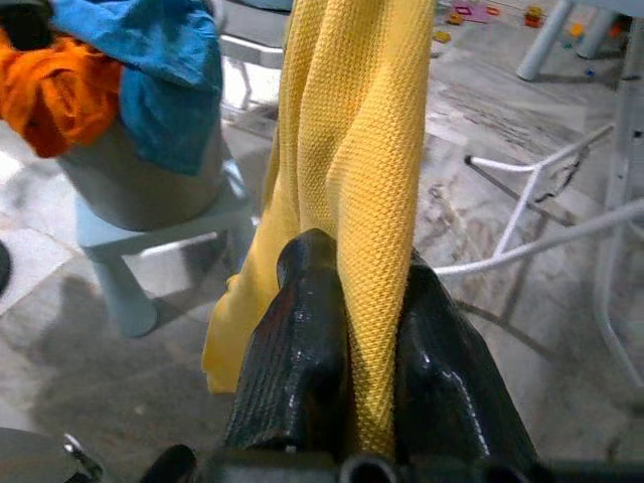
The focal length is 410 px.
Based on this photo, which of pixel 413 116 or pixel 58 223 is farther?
pixel 58 223

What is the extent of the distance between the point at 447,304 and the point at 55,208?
1216mm

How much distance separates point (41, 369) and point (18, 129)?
22.24 inches

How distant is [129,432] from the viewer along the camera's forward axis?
2.477 feet

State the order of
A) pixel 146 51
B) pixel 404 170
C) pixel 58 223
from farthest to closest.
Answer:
pixel 58 223, pixel 146 51, pixel 404 170

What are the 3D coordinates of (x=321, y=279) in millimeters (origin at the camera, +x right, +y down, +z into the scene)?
(0, 7, 65)

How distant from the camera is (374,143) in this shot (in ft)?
0.22

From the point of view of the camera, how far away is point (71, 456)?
1.418 feet

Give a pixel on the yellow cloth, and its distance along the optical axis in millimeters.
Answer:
(352, 132), 71 millimeters

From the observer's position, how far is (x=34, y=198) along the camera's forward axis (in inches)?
41.99

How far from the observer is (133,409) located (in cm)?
78.1

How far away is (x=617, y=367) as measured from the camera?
0.88 metres

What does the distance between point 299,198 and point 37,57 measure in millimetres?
475

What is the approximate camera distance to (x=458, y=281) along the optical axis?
0.99 metres

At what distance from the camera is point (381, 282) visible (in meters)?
0.06

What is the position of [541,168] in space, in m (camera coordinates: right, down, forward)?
(0.573, -0.176, 1.052)

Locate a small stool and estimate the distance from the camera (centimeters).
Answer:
(126, 294), 78.2 centimeters

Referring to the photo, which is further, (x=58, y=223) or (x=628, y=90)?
(x=58, y=223)

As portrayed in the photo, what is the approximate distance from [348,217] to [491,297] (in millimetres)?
995
